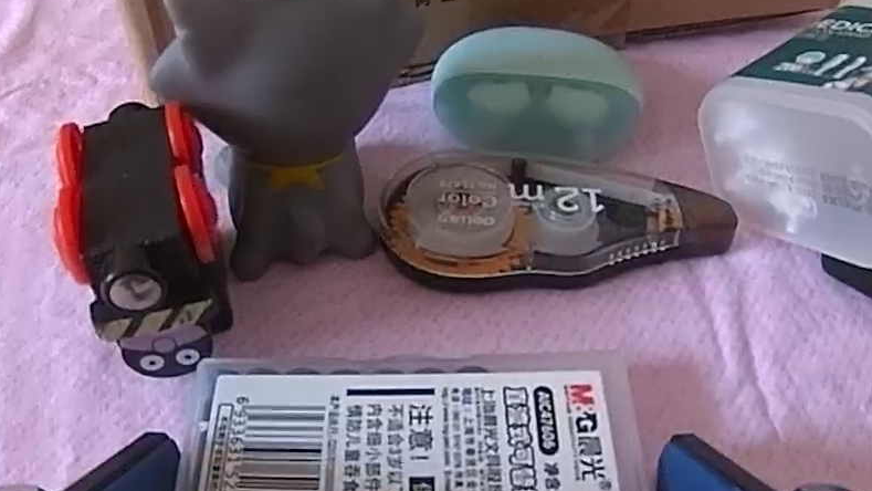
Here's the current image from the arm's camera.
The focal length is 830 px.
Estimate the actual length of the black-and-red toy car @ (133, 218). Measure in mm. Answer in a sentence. Measured along its longest side, the black-and-red toy car @ (133, 218) is about 57mm.
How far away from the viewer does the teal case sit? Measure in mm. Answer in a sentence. The teal case has a depth from the camera of 213mm.
